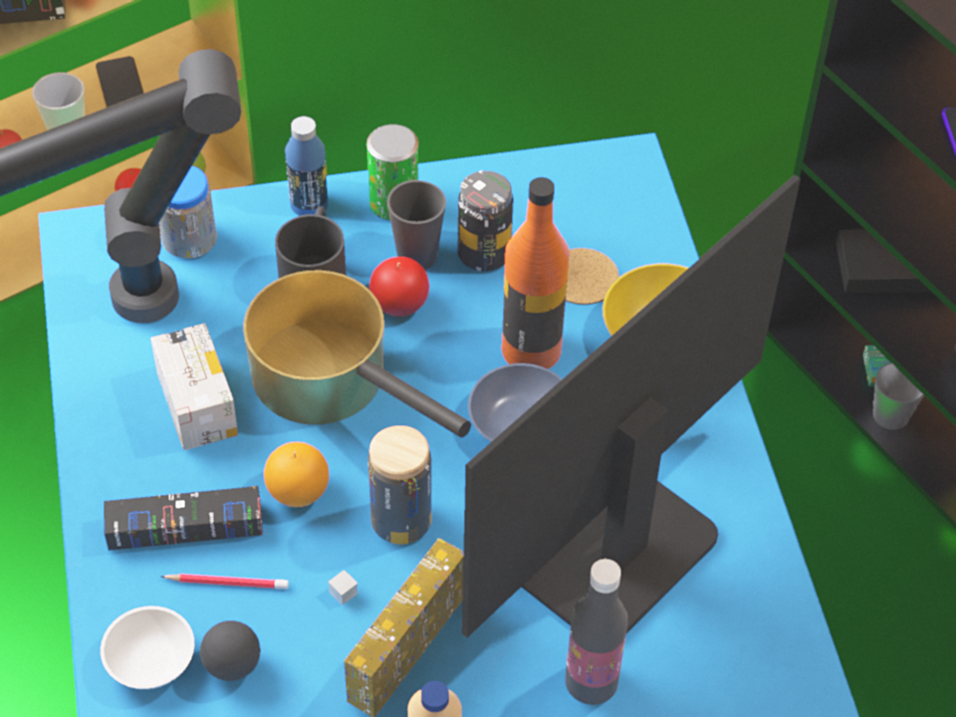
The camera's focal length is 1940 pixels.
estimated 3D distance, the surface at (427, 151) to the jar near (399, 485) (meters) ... 1.69
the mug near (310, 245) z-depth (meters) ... 2.53
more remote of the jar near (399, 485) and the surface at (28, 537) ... surface at (28, 537)
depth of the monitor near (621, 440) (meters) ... 2.05
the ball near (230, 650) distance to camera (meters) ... 2.12
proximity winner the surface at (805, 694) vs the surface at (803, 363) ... surface at (805, 694)
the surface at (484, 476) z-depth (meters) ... 1.84
